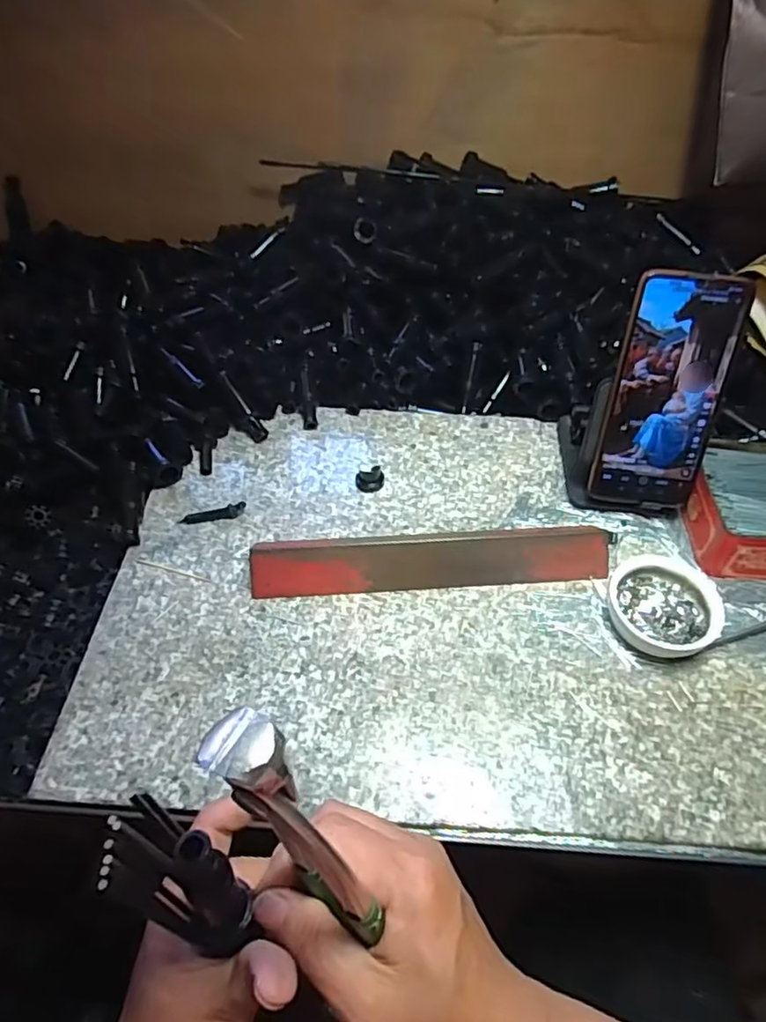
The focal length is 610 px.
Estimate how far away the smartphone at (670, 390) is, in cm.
44.2
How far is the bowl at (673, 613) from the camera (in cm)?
42.1
